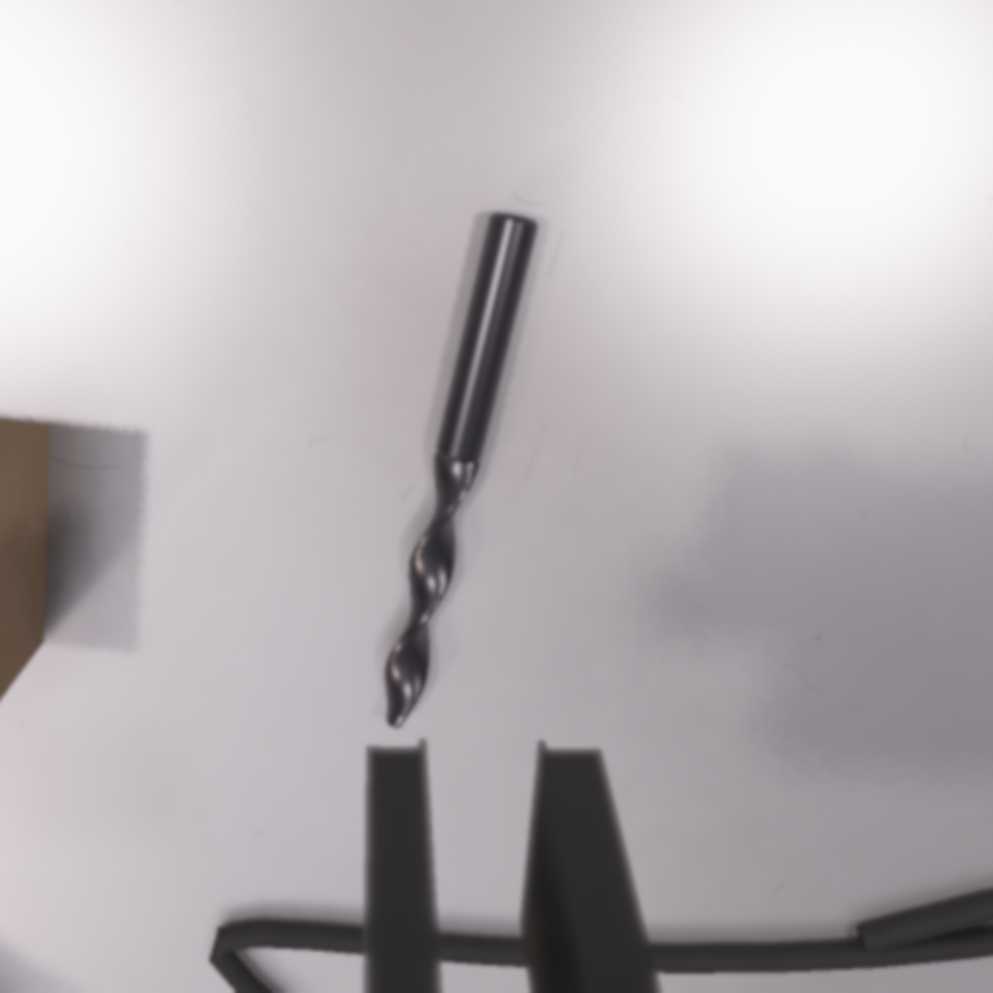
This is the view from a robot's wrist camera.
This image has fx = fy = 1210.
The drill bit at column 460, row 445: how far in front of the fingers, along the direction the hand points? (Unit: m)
0.128 metres or so.

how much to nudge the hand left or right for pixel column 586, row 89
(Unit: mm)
From here, 31 millimetres to the right.

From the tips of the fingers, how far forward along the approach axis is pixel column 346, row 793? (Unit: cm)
That'd be 11.9 centimetres.

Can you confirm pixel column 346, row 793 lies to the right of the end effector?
no

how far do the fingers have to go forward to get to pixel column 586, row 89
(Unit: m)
0.152 metres in the pointing direction.

